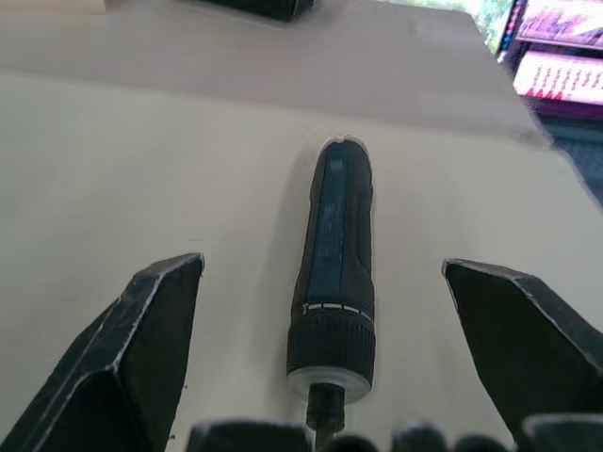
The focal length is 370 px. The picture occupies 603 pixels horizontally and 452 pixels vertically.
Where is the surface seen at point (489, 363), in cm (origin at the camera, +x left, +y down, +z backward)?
(-4.2, 3.1, -8.3)

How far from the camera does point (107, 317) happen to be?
0.211ft

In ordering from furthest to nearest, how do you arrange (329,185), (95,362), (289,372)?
(329,185) > (289,372) > (95,362)

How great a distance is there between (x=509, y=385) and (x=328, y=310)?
76 millimetres

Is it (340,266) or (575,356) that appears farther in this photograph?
(340,266)

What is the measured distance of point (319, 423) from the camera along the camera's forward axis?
120mm

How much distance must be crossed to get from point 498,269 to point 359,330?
6.9 cm

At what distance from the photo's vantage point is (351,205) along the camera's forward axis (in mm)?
193

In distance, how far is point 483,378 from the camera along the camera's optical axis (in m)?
0.085

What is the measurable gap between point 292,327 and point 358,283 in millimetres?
33

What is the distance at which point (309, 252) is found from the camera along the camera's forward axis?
0.172 metres

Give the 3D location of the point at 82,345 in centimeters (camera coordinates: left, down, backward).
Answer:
(3.6, 1.9, -6.0)

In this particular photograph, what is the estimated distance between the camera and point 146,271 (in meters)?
0.078

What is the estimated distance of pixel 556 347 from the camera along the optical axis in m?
0.063

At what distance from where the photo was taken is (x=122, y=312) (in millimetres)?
65

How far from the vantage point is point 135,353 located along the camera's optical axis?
61 millimetres

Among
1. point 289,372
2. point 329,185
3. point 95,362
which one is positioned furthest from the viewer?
point 329,185

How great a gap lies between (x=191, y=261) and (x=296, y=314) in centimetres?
6.8

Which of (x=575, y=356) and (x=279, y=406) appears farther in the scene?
(x=279, y=406)

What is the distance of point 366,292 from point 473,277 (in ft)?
0.232

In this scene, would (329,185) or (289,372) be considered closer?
(289,372)

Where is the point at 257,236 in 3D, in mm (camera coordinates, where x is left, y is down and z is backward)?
(27, 6, -225)
